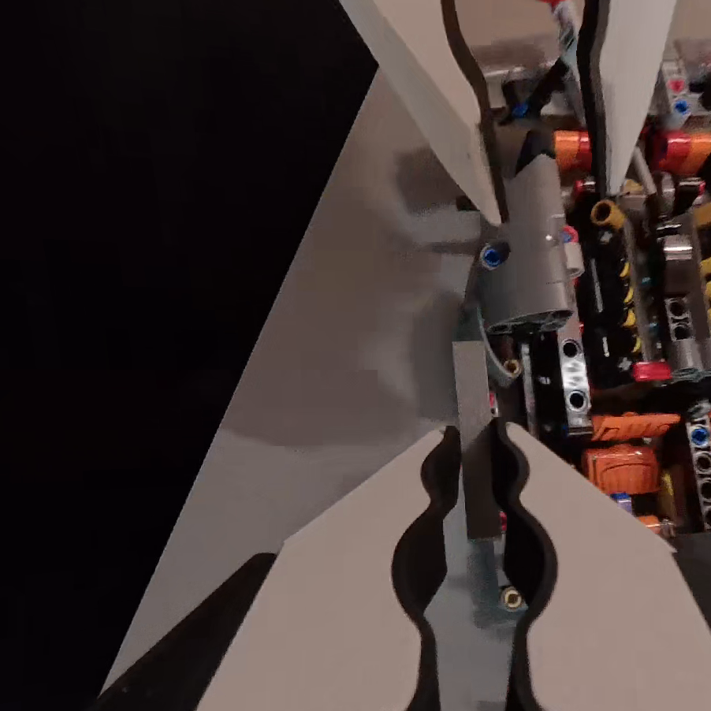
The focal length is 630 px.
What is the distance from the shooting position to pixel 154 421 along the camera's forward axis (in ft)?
0.893

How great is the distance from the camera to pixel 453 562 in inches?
7.68

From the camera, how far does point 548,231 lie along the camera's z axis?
7.07 inches

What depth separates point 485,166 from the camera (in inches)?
5.36

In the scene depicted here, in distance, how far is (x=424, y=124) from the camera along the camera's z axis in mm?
139

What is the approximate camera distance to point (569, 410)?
180mm
